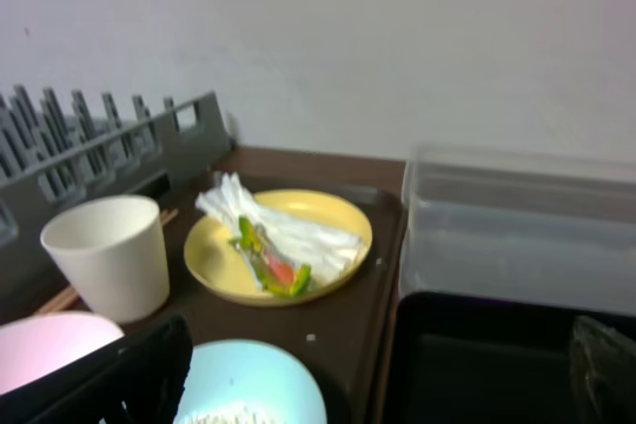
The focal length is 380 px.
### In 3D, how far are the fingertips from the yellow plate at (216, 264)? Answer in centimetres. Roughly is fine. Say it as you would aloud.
Thirty-two centimetres

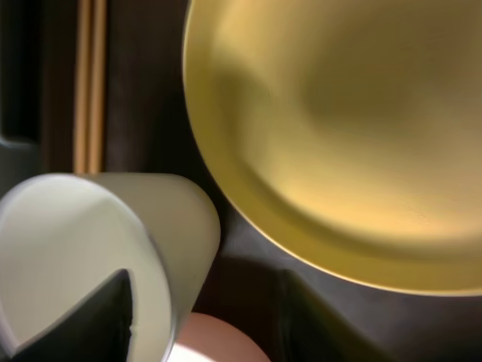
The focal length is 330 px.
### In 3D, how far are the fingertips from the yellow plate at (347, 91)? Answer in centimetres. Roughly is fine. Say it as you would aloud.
Eleven centimetres

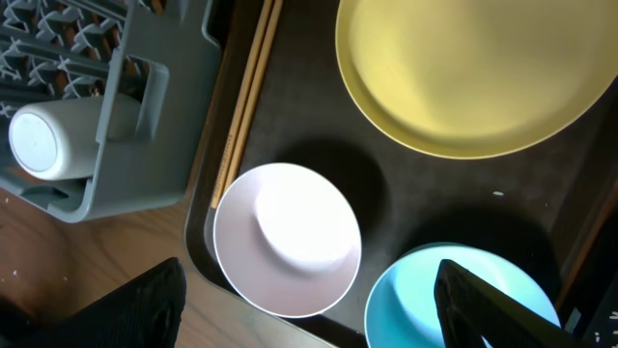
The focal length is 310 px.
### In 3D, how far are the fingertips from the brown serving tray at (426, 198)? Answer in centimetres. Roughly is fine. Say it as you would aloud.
Eighteen centimetres

